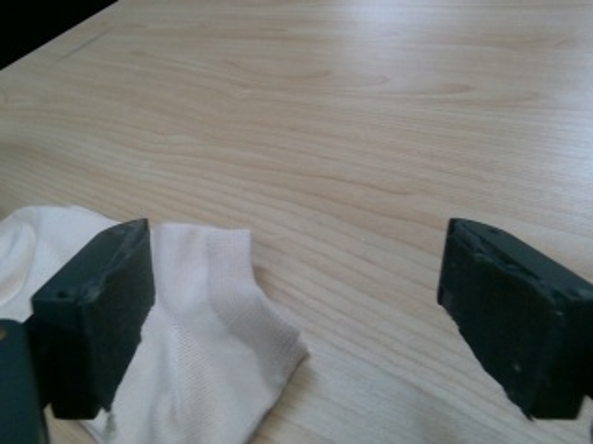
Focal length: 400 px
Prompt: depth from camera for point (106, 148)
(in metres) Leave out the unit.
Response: 0.269

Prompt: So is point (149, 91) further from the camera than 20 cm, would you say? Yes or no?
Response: yes

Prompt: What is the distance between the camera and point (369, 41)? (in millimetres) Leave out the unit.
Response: 305

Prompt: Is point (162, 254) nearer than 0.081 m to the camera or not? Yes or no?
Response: no

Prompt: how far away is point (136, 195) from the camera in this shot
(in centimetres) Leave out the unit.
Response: 22.8

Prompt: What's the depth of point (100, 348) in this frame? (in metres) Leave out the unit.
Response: 0.066

